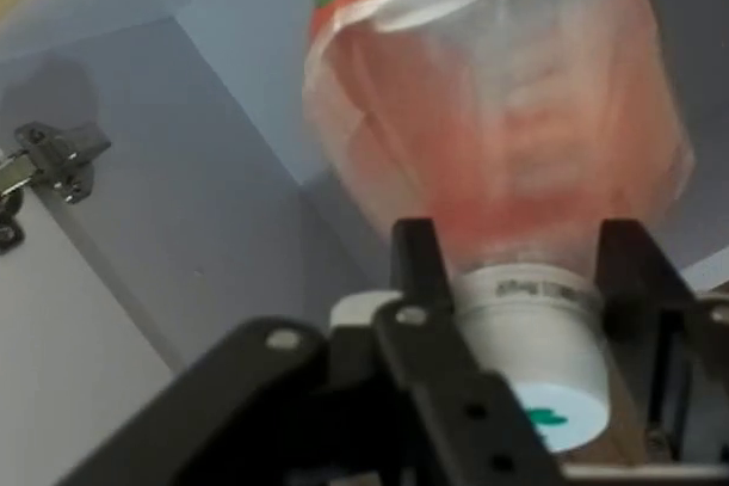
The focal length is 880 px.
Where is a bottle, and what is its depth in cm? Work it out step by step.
Location: (488, 92)
Opposite edges: (320, 139), (658, 54)
Size in the image = sqrt((658 - 320)**2 + (139 - 54)**2) = 349 px
True size ~ 7.0 cm
Distance from the camera = focal length * true size / size in the image = 880 * 7.0 / 349 = 17.7 cm
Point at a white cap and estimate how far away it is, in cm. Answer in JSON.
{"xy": [526, 305], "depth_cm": 15.3}
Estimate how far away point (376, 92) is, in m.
0.176
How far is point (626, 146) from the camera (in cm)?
17.2
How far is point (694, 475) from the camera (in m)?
0.097
